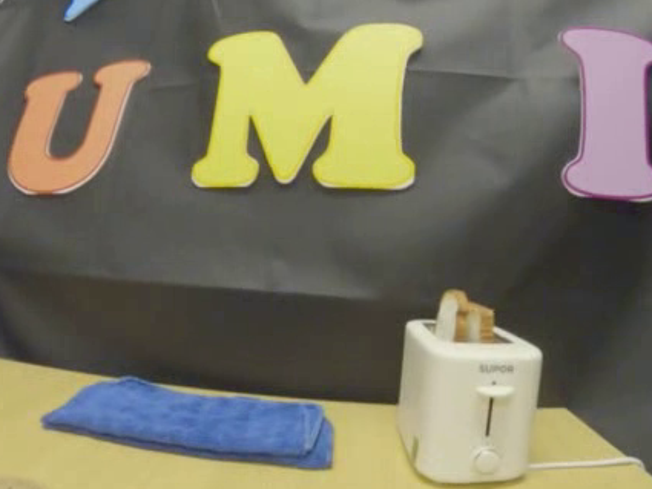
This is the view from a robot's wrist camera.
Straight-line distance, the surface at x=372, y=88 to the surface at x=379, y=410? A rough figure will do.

57 centimeters

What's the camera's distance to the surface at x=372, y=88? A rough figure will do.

75 centimeters

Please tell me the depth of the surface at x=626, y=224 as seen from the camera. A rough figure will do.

62 centimeters

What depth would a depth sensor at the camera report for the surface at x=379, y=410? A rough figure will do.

70 centimeters

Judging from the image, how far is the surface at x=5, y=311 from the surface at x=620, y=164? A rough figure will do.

115 centimeters

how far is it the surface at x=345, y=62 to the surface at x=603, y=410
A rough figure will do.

75 centimeters

